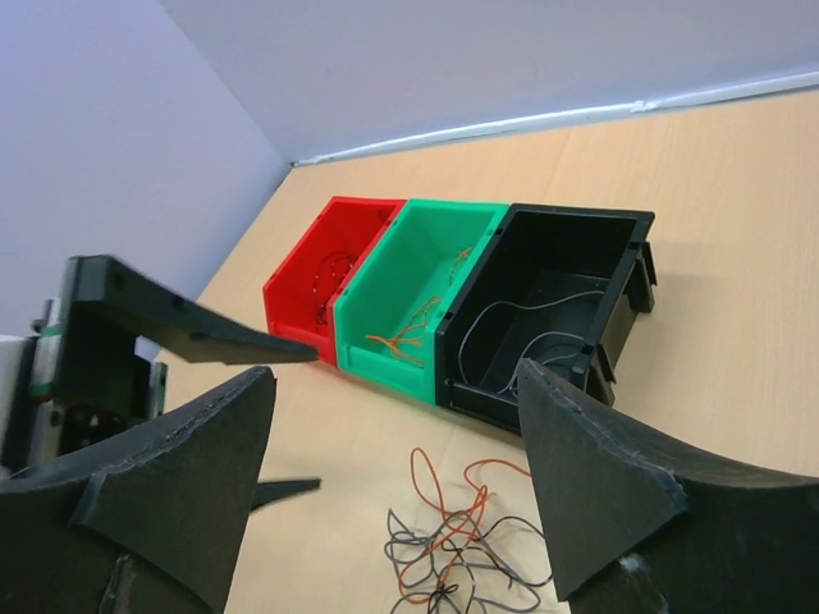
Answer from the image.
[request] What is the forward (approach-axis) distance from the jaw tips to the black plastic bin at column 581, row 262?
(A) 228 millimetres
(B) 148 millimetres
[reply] A
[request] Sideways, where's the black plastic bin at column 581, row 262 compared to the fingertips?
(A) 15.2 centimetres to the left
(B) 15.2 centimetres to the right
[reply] B
